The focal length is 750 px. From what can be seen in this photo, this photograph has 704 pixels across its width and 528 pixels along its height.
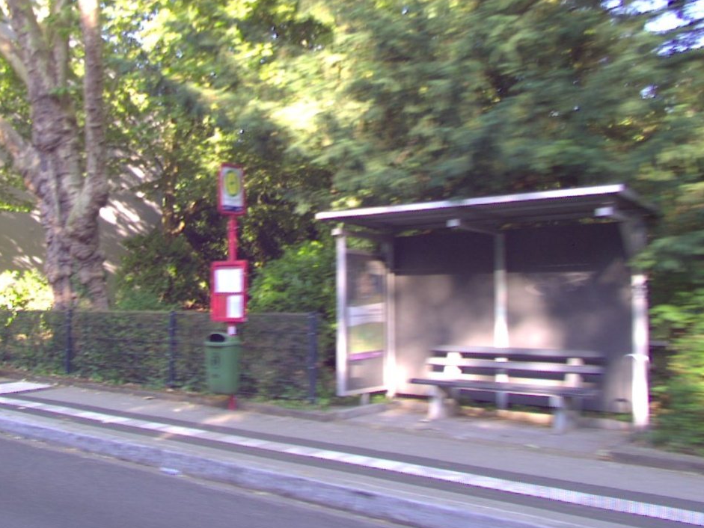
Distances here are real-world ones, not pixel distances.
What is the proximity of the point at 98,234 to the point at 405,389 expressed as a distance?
6473mm

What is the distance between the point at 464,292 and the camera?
948 centimetres

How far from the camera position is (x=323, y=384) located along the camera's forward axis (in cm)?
1096

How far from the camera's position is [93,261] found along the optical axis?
13014 millimetres

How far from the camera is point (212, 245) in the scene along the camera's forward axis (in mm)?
28675

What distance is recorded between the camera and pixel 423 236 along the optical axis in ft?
32.2

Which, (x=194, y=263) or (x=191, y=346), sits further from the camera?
(x=194, y=263)

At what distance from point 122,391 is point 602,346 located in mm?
6342

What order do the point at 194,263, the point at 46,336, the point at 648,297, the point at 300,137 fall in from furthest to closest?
the point at 194,263 → the point at 46,336 → the point at 300,137 → the point at 648,297

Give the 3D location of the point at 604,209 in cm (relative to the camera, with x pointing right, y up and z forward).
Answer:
(271, 58, 878)

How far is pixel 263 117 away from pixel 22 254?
19.1 metres

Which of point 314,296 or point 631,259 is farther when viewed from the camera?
point 314,296

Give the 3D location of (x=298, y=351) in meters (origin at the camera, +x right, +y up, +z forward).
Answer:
(-0.68, -1.07, 9.30)

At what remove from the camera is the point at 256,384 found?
9987 mm

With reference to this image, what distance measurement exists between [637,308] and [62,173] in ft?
31.1

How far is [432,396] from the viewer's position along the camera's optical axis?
32.9 ft

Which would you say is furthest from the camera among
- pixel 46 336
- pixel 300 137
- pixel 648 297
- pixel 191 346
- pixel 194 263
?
pixel 194 263

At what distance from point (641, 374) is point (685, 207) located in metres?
1.80

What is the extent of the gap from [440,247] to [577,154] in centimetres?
259

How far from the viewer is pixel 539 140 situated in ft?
25.1

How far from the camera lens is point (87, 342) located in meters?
11.6

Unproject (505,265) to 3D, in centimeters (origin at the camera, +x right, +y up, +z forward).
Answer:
(174, -1, 912)

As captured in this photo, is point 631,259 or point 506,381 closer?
point 631,259
